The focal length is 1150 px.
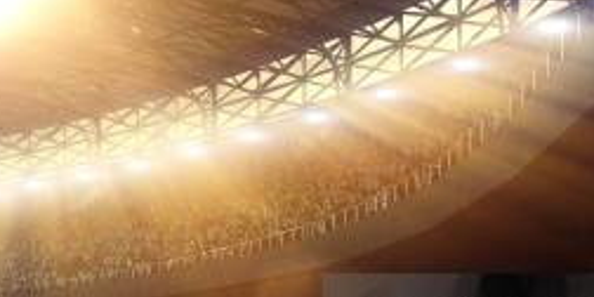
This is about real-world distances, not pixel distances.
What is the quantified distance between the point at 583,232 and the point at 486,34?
8.34m

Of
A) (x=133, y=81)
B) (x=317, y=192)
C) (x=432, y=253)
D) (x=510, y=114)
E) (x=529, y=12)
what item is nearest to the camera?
(x=510, y=114)

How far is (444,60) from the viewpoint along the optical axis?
76.1 ft

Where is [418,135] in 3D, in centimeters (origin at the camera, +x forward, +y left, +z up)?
(2311, -237, 24)

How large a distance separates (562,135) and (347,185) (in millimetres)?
12691

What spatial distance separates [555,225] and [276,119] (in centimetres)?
1510

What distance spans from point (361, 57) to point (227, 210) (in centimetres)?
549

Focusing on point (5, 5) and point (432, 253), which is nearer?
point (432, 253)

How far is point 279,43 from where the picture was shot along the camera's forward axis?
2615 cm

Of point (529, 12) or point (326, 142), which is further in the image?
point (326, 142)

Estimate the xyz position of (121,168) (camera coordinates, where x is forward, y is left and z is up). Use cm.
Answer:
(3488, 534, -60)

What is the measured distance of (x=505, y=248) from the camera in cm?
1585

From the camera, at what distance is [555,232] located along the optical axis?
14764 mm

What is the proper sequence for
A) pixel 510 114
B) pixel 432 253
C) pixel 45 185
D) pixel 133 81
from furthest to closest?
pixel 45 185
pixel 133 81
pixel 432 253
pixel 510 114

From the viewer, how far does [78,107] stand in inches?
1293

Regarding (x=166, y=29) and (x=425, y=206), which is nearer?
(x=425, y=206)

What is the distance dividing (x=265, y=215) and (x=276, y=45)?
3.89 m

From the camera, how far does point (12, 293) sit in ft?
95.4

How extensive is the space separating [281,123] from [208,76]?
7.36ft

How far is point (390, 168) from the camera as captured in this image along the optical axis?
71.7 ft

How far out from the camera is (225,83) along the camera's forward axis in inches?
1181

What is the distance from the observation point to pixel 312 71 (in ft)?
89.3

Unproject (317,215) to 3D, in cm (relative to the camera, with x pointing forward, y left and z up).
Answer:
(2339, -40, -136)
